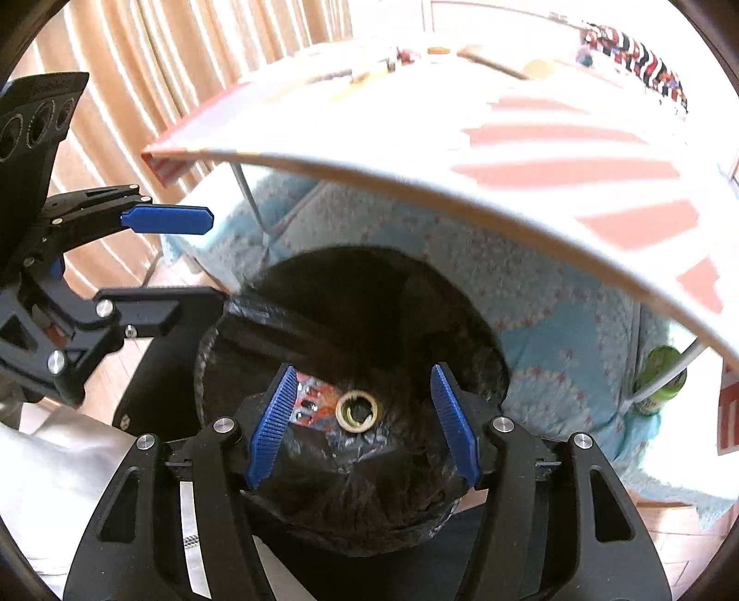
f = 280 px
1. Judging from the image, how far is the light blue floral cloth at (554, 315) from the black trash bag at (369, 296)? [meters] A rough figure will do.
0.27 meters.
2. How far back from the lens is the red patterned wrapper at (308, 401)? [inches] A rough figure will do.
12 inches.
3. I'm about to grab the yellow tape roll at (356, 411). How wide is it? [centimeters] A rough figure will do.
5 centimeters.
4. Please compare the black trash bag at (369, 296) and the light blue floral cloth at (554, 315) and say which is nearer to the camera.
The black trash bag.
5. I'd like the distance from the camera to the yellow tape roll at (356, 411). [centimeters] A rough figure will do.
31 centimeters.
